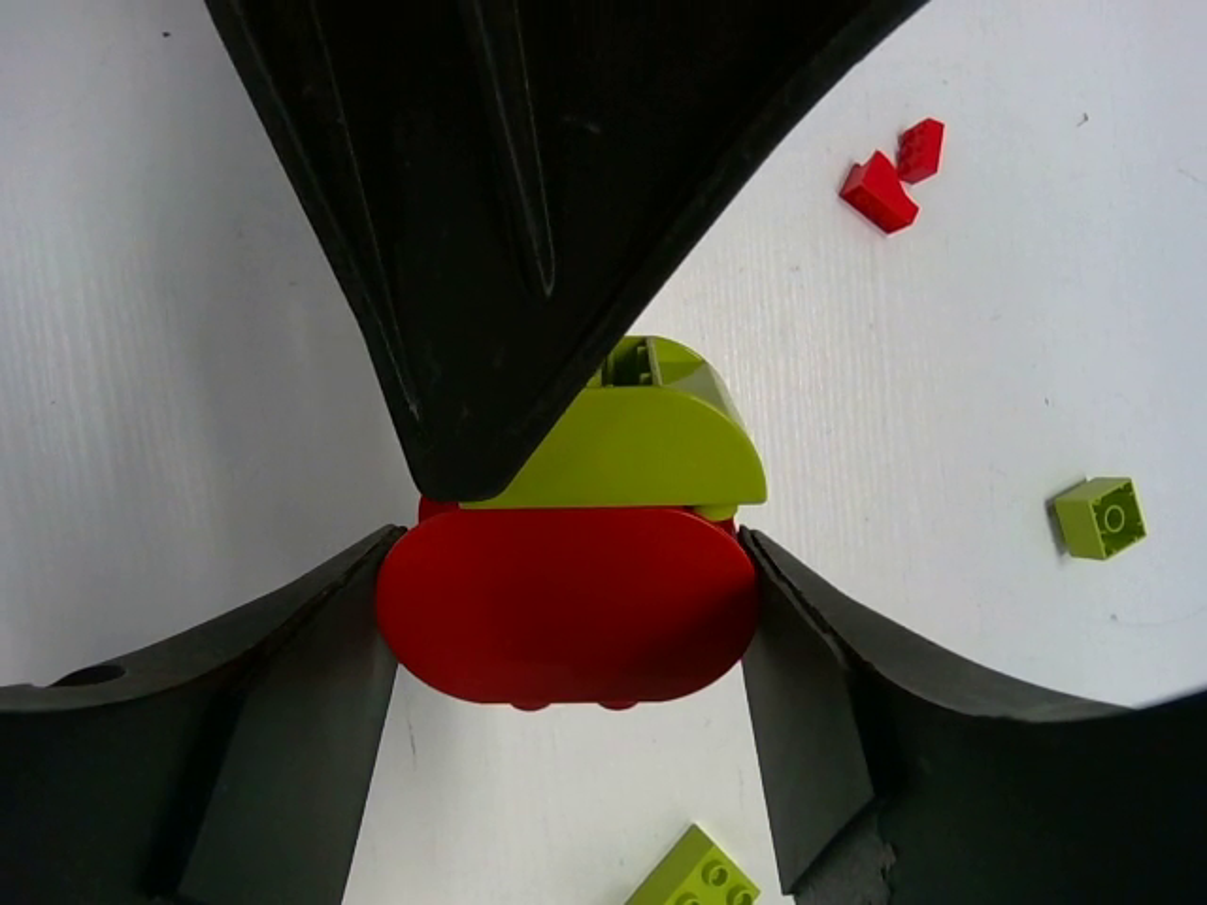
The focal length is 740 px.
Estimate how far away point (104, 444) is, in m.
0.240
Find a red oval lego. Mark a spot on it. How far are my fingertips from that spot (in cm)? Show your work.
Where the fingertips would meet: pixel (572, 546), depth ~ 14.9 cm
Red oval lego: pixel (525, 608), depth ~ 12.1 cm
Forward = object depth - fingertip depth = 12.1 - 14.9 = -2.8 cm
Right of the fingertips ~ -0.7 cm
Down from the fingertips ~ 0.7 cm
Distance = sqrt(forward**2 + right**2 + down**2) = sqrt((-2.8)**2 + (-0.7)**2 + 0.7**2) = 3.0 cm
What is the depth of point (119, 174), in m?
0.242
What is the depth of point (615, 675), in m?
0.127
